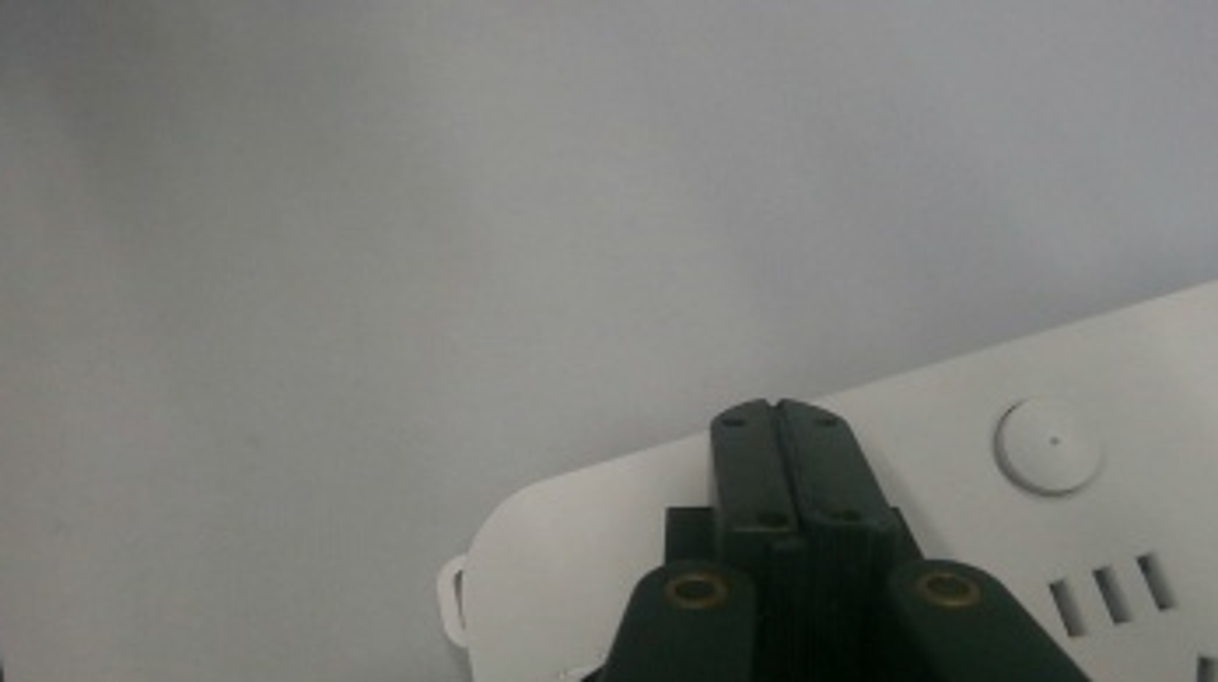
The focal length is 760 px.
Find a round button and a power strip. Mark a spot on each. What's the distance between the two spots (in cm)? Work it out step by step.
Round button: pixel (1048, 445), depth ~ 11.0 cm
Power strip: pixel (1167, 459), depth ~ 10.9 cm
Difference in the image plane ~ 1.7 cm
Depth difference = 11.0 - 10.9 = 0.1 cm
Straight-line distance = sqrt(difference in the image plane**2 + depth difference**2) = sqrt(1.7**2 + 0.1**2) = 1.7 cm
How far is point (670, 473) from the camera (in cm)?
11.4
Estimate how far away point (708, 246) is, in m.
0.159
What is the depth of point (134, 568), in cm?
14.8
